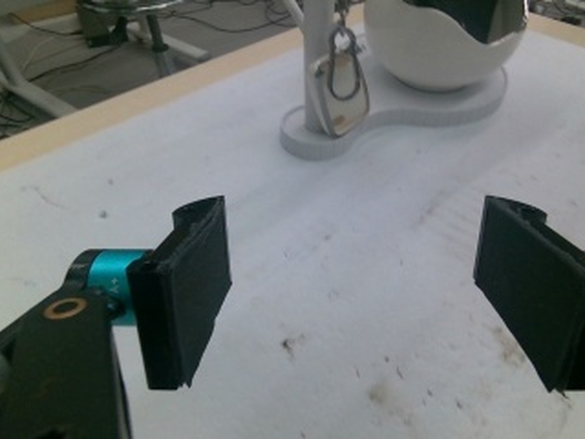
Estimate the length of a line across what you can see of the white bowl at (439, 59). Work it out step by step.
Real span ~ 11.7 cm
Edges: (370, 45), (518, 45)
Span in the image = 518 - 370 = 148 px
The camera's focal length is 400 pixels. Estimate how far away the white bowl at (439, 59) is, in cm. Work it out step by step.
Distance from the camera = focal length * real span / span in the image = 400 * 11.7 / 148 = 31.6 cm
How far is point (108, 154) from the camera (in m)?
0.304
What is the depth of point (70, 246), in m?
0.244
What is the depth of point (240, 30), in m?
1.902
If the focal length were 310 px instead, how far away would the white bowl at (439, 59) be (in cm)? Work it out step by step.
Distance from the camera = focal length * real span / span in the image = 310 * 11.7 / 148 = 24.5 cm
